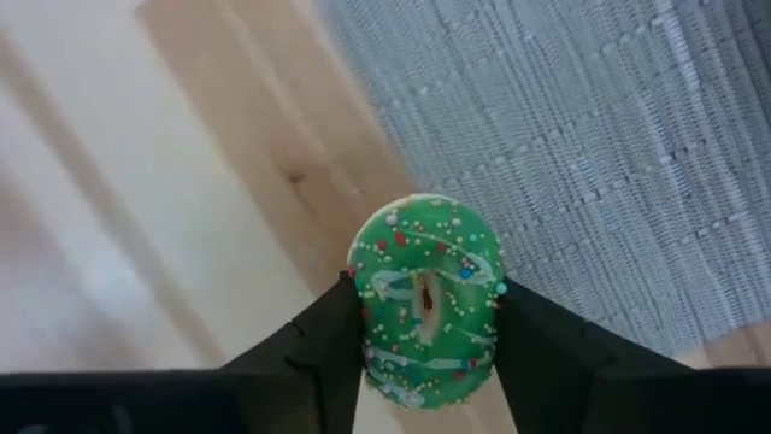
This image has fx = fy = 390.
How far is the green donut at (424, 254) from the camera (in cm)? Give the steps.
Actual span: about 4.9 cm
Opposite edges: (413, 196), (449, 403)
Span in the image = sqrt((449 - 413)^2 + (403 - 196)^2) = 210 px
Depth = focal length * actual span / span in the image = 390 * 4.9 / 210 = 9.1 cm
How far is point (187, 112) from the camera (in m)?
0.105
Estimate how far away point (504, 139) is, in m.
0.102
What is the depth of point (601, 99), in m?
0.098
